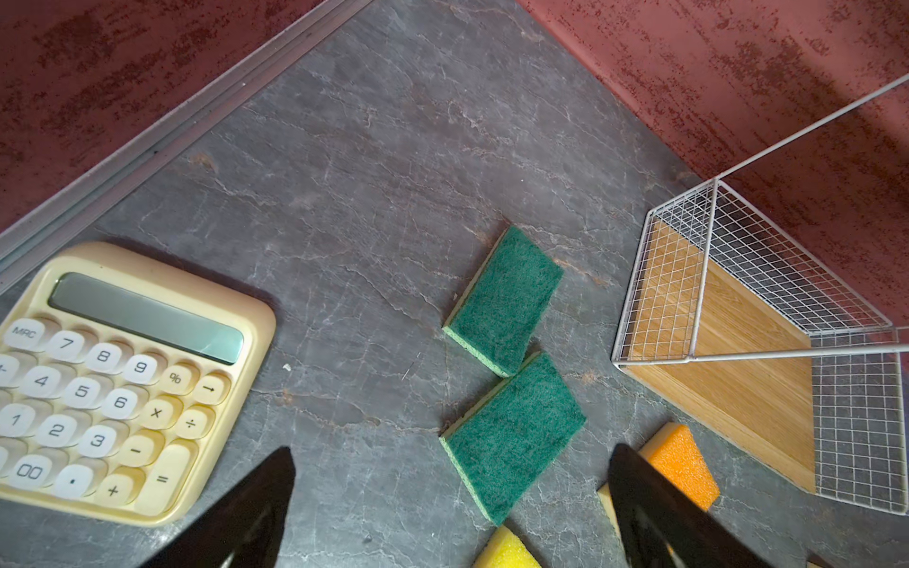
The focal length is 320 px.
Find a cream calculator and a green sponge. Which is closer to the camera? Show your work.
Cream calculator: pixel (134, 346), depth ≈ 19.1 cm
Green sponge: pixel (516, 430), depth ≈ 26.4 cm
Compare the depths: 19.1 < 26.4
Closer: cream calculator
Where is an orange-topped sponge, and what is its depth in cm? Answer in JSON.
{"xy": [670, 452], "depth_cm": 30.6}
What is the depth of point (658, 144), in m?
0.45
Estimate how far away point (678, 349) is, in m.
0.35
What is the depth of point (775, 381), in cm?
39.4
